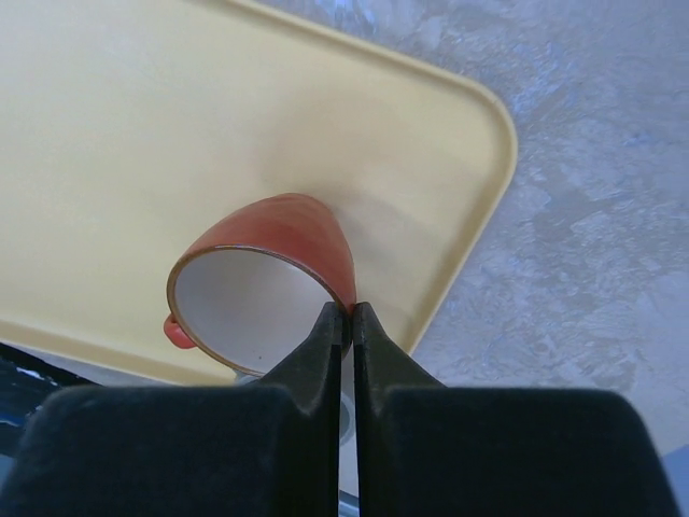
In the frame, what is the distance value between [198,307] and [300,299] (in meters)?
0.041

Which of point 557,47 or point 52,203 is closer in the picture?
point 557,47

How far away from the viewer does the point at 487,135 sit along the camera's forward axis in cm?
18.0

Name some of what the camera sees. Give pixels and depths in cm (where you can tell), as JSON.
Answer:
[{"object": "yellow tray", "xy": [130, 109], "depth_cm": 18.3}, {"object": "orange cup", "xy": [269, 254]}]

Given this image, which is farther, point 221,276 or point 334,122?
point 334,122

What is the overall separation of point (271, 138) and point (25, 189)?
5.12 inches

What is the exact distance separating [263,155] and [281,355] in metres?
0.089

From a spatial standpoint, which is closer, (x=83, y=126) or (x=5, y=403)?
(x=83, y=126)

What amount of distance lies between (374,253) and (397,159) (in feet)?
0.166

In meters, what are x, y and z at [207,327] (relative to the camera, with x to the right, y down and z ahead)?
(-0.054, 0.024, 0.158)

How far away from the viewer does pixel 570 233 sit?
0.679ft

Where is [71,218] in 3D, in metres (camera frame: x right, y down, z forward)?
(-0.144, -0.024, 0.215)

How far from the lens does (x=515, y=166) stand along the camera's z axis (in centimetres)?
18.9

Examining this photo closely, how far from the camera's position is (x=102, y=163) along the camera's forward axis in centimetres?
19.7

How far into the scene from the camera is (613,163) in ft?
0.611

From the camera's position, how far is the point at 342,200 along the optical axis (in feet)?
0.661

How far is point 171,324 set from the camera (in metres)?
0.161

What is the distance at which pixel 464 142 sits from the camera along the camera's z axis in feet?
0.598
